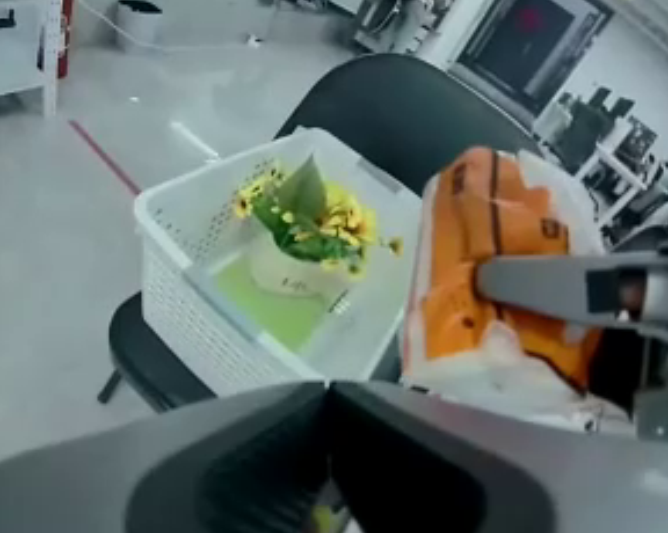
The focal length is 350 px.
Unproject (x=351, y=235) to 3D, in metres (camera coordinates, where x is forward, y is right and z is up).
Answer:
(0.439, 0.022, 0.039)

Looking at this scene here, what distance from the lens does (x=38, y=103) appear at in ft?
3.37

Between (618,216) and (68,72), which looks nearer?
(68,72)

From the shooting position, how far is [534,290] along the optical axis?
163mm

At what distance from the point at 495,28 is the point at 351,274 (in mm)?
6714

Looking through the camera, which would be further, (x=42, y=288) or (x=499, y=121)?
(x=42, y=288)

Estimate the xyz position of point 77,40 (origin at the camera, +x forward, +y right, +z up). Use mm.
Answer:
(1337, -1366, 1148)

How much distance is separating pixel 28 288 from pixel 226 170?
2.411 ft

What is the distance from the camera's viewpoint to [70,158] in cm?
98.4

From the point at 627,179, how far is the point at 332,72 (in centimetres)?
330.9

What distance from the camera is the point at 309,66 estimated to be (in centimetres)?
261.9

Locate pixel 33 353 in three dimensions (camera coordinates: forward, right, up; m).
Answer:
(0.640, -0.664, -0.220)

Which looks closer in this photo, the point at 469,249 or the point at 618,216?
the point at 469,249

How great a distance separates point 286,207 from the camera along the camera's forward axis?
40.7cm

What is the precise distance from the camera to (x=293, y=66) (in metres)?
2.46

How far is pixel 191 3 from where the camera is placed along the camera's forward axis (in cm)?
176.6

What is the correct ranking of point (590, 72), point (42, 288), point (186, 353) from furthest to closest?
point (590, 72) → point (42, 288) → point (186, 353)

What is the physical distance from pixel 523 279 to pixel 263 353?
0.19 metres

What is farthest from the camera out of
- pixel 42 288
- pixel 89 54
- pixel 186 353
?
pixel 89 54

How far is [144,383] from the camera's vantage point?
0.40 meters

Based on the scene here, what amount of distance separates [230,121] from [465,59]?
577.2 centimetres

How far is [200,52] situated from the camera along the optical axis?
1917 millimetres

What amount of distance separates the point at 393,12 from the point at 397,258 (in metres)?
3.92
